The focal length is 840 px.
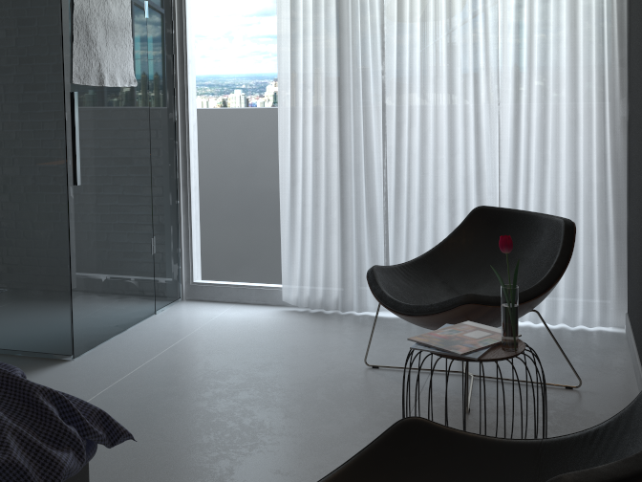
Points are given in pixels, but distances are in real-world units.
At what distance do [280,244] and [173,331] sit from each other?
86cm

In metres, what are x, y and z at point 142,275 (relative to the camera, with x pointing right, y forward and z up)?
(-0.99, 4.68, -0.19)

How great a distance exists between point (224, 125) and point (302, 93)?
0.56 metres

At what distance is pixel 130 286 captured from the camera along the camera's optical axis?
4.55m

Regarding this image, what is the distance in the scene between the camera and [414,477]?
79.4 inches

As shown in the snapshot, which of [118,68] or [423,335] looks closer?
[423,335]

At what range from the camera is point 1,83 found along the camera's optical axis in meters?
3.92

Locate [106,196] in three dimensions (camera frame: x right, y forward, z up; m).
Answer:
(-1.09, 4.25, 0.22)

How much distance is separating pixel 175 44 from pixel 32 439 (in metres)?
3.45

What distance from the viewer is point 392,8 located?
4.48 meters

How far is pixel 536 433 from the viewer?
2.88 m

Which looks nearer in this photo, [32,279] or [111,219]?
[32,279]

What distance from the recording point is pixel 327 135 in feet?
15.3

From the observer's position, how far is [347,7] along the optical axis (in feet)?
15.0

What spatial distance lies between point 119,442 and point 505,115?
2.94 meters

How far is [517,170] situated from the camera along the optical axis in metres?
4.40

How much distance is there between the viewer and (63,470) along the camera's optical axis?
6.06 feet

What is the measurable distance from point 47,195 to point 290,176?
1.38 m

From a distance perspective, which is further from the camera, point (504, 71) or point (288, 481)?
point (504, 71)

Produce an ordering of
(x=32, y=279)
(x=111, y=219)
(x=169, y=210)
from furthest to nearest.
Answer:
1. (x=169, y=210)
2. (x=111, y=219)
3. (x=32, y=279)

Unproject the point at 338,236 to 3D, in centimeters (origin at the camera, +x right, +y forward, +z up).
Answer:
(10, 480, 3)

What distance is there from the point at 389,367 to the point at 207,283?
1.62 meters

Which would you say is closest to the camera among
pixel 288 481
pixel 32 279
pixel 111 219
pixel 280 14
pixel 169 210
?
pixel 288 481
